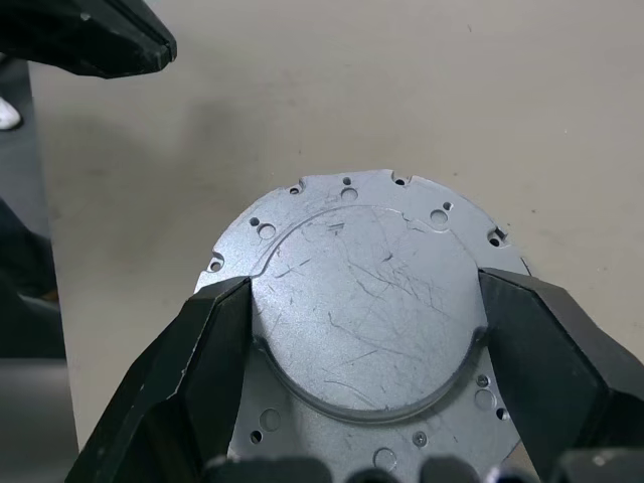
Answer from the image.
- Distance of pixel (x=410, y=458) from the lens in inches? Answer in a sentence.
- Pixel (x=410, y=458) sits about 3.3in away.
- which is deeper pixel (x=220, y=288) or pixel (x=204, y=353)
Answer in a sentence.
- Pixel (x=220, y=288) is farther.
- In this picture, how far from the camera is pixel (x=452, y=193) in inches? Answer in a sentence.
- It's roughly 4.3in from the lens.
- For pixel (x=332, y=355) and pixel (x=336, y=145), whose distance to the camera is larger? Answer in a sentence.
- The more distant is pixel (x=336, y=145).
- So how far away from us is pixel (x=342, y=240) in this picture in inches? Answer in a sentence.
- The camera is 4.0in from pixel (x=342, y=240).
